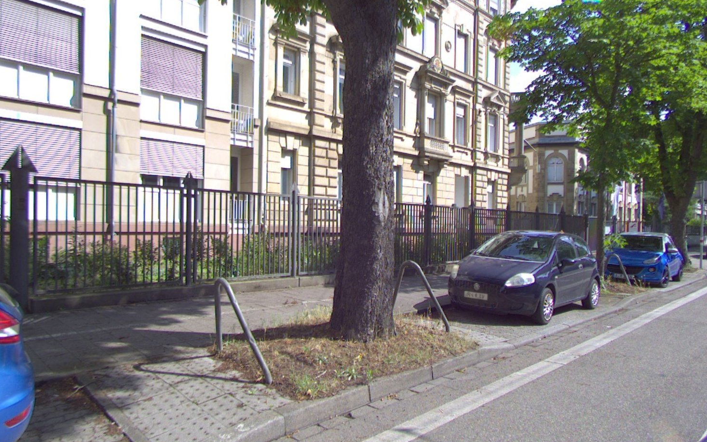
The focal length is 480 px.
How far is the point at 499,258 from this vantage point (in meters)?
8.42

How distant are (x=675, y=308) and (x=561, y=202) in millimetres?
32045

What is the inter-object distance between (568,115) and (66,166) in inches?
534

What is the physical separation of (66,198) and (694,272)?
20.6 meters

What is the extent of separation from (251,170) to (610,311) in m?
11.6

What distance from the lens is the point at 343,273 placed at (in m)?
5.67

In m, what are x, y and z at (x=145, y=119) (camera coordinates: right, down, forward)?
(-6.15, -2.90, 13.62)

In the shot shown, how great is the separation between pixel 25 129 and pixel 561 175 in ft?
124

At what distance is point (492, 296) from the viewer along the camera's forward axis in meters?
7.84

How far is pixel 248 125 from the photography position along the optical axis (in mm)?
16540

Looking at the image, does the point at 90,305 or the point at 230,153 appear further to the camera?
the point at 230,153

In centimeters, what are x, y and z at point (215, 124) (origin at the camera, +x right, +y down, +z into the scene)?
(-458, -304, 1538)

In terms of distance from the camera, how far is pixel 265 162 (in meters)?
17.0

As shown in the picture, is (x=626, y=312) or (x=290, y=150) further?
(x=290, y=150)

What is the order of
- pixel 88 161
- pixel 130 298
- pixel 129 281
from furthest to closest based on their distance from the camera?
pixel 88 161 > pixel 129 281 > pixel 130 298

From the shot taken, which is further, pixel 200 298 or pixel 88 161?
pixel 88 161

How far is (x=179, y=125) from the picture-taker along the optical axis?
47.3ft

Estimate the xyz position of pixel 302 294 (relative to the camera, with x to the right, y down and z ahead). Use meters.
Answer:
(-1.00, 1.36, 9.07)

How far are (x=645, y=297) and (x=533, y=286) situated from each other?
5350mm

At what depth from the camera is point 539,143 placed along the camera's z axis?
39.6 meters

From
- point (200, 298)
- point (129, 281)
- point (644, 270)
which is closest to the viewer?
point (200, 298)

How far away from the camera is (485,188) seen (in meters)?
28.3

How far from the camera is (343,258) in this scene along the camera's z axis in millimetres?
5665
